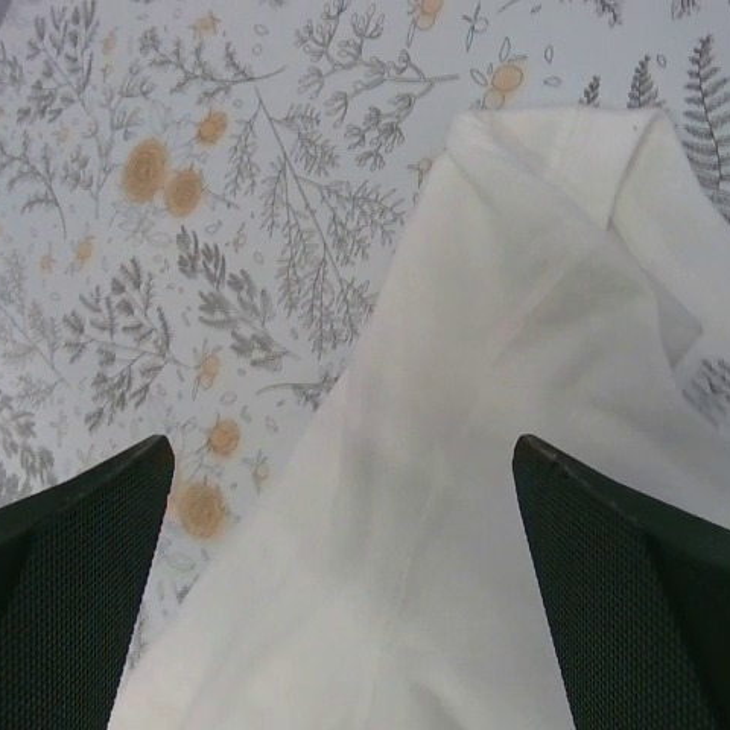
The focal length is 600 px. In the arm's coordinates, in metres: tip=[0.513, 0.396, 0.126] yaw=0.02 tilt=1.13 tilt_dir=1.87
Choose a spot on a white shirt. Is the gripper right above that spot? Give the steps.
White shirt: pixel (568, 259)
Going straight down, the gripper lands at: (475, 459)
Error right in the image ≈ 0.039 m
Error up in the image ≈ 0.074 m
Image right, in the arm's axes = (cos(yaw), sin(yaw)) = (cos(0.02), sin(0.02)) = (1.000, 0.020)
Image up, in the arm's axes = (-sin(yaw), cos(yaw)) = (-0.020, 1.000)
Move = error right · image right + error up · image up = 0.039 · (1.000, 0.020) + 0.074 · (-0.020, 1.000) = (0.038, 0.075) m
Target = tip + move = (0.513, 0.396) + (0.038, 0.075) = (0.551, 0.471) m
Distance to move = √(0.038² + 0.075²) = 0.084 m
Lined up (within 0.02 m)? 0.084 ≥ 0.02, so no
